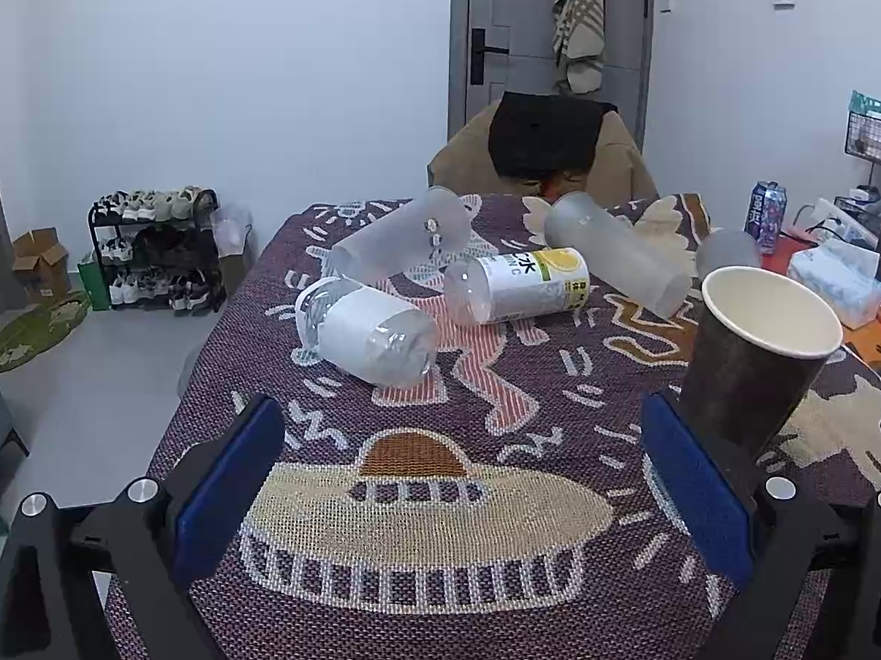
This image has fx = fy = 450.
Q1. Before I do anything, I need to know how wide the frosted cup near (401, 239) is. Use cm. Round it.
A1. My estimate is 7 cm.

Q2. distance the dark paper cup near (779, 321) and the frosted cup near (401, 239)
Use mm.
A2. Around 383 mm, point to point.

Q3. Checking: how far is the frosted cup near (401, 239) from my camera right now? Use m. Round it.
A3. The frosted cup near (401, 239) sits about 0.50 m away.

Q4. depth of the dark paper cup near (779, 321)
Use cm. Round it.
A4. It's roughly 22 cm from the lens.

